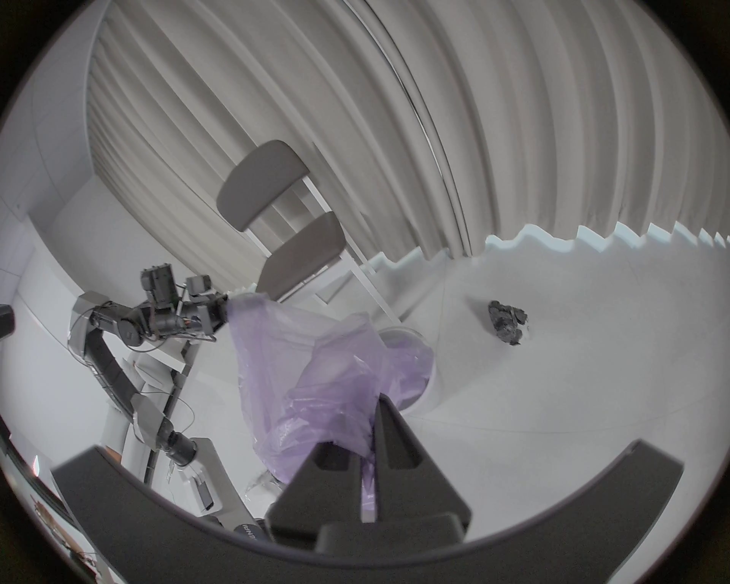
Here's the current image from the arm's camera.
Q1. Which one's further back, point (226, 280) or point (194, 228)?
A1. Point (226, 280)

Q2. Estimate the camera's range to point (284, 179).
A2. Approximately 66.7 centimetres

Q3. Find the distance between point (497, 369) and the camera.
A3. Approximately 50.4 centimetres

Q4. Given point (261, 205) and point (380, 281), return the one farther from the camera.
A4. Point (380, 281)

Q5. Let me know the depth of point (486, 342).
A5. Approximately 57.3 centimetres

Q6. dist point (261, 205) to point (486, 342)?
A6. Approximately 97.6 centimetres

